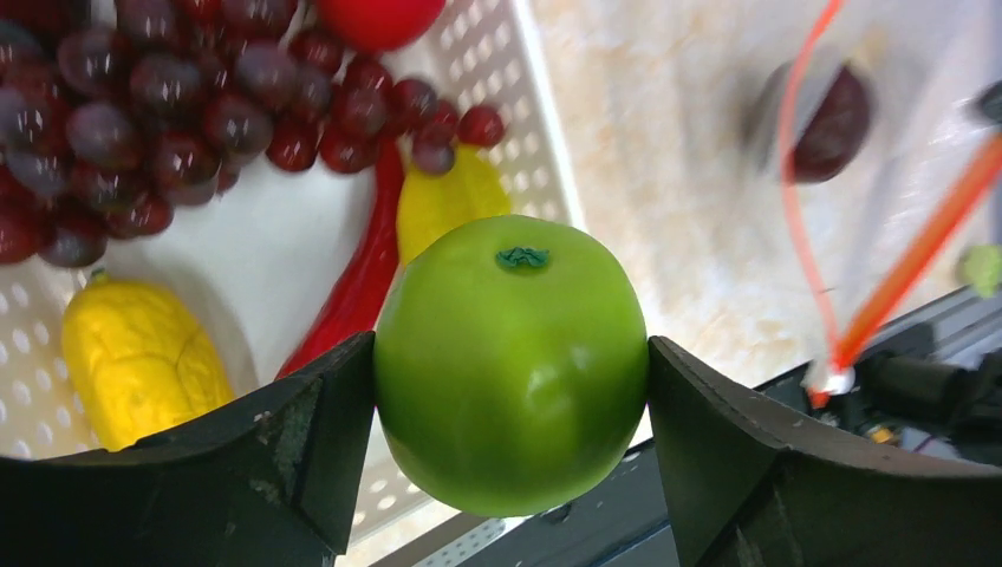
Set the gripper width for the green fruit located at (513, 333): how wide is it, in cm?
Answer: 6.6 centimeters
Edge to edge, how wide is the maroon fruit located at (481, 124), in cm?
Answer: 1.9 centimeters
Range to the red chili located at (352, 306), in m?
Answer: 0.228 meters
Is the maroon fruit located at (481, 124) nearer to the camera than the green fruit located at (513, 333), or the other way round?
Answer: the green fruit
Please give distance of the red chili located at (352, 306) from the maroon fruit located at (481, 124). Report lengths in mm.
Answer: 98 millimeters
